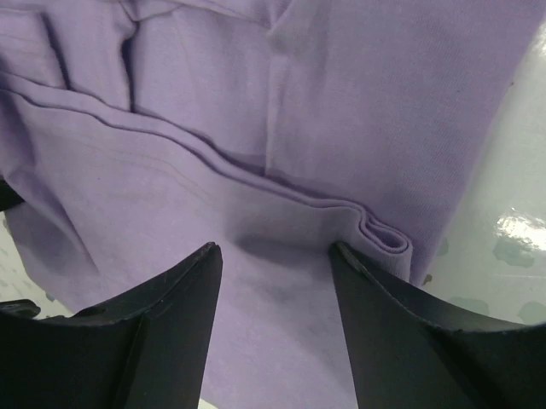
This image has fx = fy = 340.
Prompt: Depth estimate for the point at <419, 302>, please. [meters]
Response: Roughly 0.082 m.

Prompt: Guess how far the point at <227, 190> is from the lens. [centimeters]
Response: Roughly 15.2 cm.

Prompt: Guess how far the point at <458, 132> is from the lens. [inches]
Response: Roughly 4.2 in.

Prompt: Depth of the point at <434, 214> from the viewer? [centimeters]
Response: Roughly 12.1 cm.

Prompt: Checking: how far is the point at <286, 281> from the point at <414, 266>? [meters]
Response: Roughly 0.058 m.

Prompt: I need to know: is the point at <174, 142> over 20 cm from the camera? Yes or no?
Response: No.

